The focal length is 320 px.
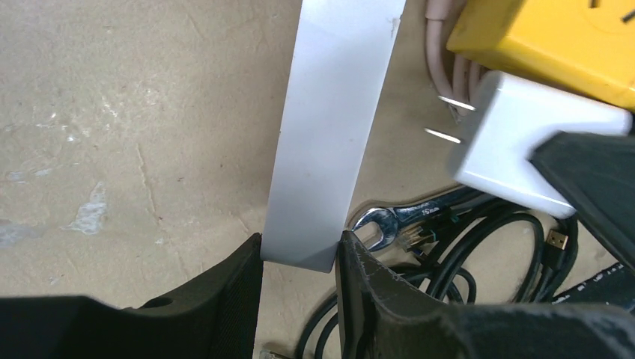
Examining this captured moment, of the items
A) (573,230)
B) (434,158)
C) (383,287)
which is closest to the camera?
(383,287)

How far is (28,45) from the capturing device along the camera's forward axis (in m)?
0.127

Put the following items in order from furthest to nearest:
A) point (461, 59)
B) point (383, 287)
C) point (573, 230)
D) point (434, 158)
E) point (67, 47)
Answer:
point (573, 230), point (434, 158), point (461, 59), point (67, 47), point (383, 287)

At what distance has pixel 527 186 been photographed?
0.109m

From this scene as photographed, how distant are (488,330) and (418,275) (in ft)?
0.626

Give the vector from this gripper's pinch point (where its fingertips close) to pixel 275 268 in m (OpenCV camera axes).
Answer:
(-0.021, 0.029, 0.051)

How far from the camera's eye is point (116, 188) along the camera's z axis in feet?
0.512

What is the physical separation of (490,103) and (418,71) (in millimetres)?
81

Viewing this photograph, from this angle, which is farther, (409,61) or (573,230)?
(573,230)

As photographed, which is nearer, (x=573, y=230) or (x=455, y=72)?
(x=455, y=72)

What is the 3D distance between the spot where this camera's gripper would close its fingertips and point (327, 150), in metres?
0.048

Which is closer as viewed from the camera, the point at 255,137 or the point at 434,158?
the point at 255,137

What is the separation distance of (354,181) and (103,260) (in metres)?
0.141

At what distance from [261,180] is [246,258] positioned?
0.071 meters

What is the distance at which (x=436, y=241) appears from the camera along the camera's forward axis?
0.215 meters

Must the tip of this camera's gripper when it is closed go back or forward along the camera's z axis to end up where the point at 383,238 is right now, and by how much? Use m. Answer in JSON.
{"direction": "forward", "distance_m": 0.058}

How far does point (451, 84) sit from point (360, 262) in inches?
4.86

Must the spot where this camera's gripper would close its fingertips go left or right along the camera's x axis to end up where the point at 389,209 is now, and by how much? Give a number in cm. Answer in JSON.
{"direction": "right", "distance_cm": 5.0}

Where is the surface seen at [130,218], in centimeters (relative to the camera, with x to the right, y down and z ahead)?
(-9.8, 1.9, 16.3)

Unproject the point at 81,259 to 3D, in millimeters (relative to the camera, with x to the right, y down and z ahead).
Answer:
(-124, 40, 164)

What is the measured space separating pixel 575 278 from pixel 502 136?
0.915ft

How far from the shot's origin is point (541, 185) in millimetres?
108

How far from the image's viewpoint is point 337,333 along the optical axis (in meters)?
0.234

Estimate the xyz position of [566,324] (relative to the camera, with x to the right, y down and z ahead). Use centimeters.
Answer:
(2.4, 1.4, 3.2)

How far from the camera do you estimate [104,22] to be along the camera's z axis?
5.17 inches

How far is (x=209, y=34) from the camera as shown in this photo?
143 millimetres

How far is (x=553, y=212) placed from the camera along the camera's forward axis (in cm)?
11.0
